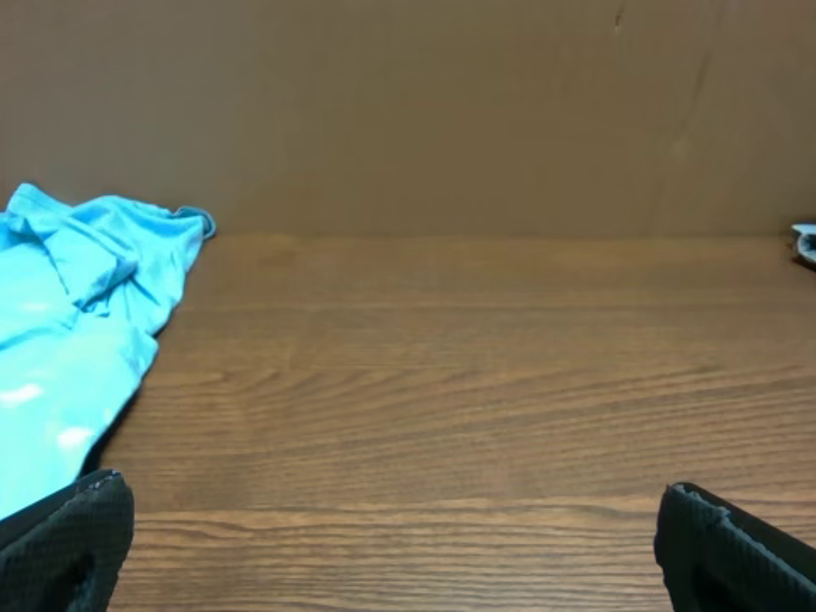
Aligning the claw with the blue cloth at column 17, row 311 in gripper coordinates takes 269 millimeters to the left and 101 millimeters down.
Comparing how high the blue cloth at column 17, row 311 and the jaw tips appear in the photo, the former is higher.
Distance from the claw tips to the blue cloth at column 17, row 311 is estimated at 397 millimeters.
